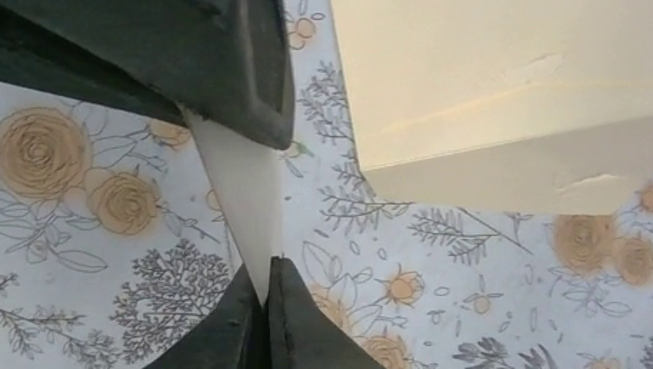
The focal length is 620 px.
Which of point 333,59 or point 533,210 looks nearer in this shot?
point 333,59

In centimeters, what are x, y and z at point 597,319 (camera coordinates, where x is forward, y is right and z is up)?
(36.3, 15.3, -7.7)

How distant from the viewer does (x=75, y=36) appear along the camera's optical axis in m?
0.06

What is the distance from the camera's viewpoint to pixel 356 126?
1.007 ft

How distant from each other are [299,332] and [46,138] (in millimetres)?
198

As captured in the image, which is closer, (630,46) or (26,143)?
(26,143)

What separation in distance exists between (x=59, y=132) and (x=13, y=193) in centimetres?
3.2

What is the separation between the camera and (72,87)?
83 mm

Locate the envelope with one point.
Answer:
[249, 198]

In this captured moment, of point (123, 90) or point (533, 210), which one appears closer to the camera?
point (123, 90)

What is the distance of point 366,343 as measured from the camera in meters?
0.31

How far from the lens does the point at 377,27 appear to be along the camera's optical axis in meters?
0.31

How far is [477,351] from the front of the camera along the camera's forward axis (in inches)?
13.06

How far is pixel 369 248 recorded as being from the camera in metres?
0.31

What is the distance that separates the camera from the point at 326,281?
0.30 metres

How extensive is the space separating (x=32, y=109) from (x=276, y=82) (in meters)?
0.19

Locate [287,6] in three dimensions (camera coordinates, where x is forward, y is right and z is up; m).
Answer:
(0.295, -0.019, 0.085)

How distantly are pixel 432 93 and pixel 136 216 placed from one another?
0.16m
